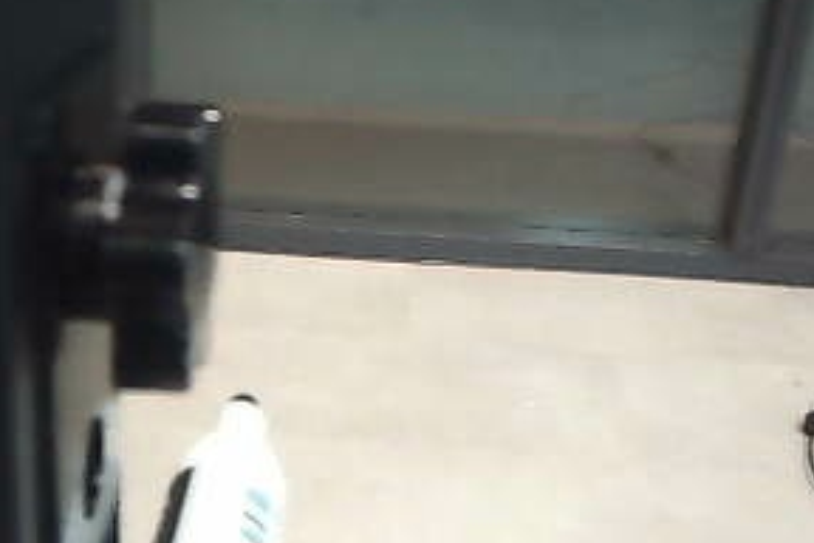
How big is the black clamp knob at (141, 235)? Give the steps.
True size ~ 2.0 cm
Endpoints: (131, 385), (151, 106)
Size in the image = sqrt((151 - 131)**2 + (385 - 106)**2) = 280 px
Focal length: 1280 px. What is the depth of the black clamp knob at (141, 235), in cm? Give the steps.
Depth = focal length * true size / size in the image = 1280 * 2.0 / 280 = 9.1 cm
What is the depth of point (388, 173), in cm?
212.9
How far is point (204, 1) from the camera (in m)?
2.018
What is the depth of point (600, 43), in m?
2.020
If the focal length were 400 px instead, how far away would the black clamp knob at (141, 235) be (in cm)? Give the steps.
Depth = focal length * true size / size in the image = 400 * 2.0 / 280 = 2.9 cm
